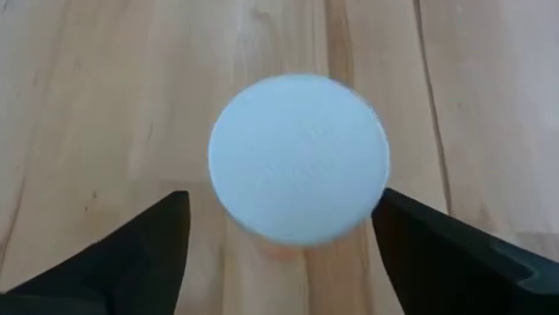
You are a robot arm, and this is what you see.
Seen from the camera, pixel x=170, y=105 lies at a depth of 172 mm.
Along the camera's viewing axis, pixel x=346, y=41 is 187 mm out.
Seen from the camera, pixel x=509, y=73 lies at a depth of 182 mm.
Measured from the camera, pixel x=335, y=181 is 95 mm away.
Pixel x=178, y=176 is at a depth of 161 mm.
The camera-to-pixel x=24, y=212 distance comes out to 154 mm.
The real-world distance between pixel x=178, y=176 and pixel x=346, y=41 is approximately 100 mm.
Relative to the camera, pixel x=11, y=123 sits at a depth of 167 mm.
